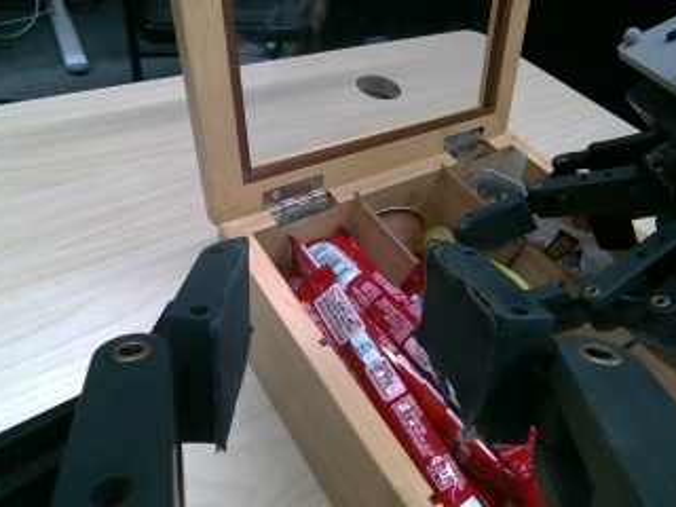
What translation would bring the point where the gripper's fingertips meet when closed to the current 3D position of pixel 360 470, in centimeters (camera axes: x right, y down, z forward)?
(0.8, 7.7, 6.6)

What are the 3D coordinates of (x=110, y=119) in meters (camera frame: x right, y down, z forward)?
(-0.193, -0.114, 0.374)

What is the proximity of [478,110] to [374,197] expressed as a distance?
10.9 centimetres

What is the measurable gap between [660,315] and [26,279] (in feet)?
1.035

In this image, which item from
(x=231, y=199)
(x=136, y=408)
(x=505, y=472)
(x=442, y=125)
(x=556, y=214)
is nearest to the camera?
(x=136, y=408)

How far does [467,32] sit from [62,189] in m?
0.298

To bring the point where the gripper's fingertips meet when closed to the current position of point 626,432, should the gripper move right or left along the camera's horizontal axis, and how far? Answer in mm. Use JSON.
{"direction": "right", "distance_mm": 34}

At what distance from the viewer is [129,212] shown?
12.28 inches

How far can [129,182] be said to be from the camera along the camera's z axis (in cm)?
33.1

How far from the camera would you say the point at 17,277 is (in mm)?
260

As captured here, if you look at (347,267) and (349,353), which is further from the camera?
(347,267)

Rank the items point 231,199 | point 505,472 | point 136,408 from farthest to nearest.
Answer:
point 231,199 > point 505,472 > point 136,408

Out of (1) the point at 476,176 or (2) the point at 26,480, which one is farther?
(1) the point at 476,176

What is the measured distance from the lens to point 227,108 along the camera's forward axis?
20.3 cm

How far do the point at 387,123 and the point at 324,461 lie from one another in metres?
0.189

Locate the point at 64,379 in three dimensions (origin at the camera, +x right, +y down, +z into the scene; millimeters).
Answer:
(-144, 66, 229)

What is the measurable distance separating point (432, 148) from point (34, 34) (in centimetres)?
183.1

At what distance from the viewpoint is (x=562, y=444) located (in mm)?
72

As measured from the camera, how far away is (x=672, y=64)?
18.5cm

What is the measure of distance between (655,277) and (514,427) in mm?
144

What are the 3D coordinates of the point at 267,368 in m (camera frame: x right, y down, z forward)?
(-0.037, 0.059, 0.234)

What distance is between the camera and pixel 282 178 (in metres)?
0.238

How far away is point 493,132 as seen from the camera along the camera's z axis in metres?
0.329

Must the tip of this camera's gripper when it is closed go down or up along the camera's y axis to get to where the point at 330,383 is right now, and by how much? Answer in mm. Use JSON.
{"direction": "down", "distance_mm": 44}

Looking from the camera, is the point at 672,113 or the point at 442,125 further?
the point at 442,125

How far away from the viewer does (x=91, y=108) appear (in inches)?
14.89

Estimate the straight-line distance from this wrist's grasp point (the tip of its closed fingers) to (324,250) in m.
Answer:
0.134
